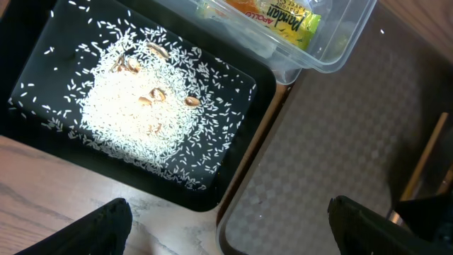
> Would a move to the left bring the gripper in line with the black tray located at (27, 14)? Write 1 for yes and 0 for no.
1
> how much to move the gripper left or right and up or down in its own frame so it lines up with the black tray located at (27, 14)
left by 0.204 m and up by 0.074 m
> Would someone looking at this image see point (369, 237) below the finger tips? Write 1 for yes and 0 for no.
1
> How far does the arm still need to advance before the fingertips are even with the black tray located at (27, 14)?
0.188 m
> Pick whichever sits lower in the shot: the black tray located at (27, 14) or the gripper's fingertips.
the gripper's fingertips
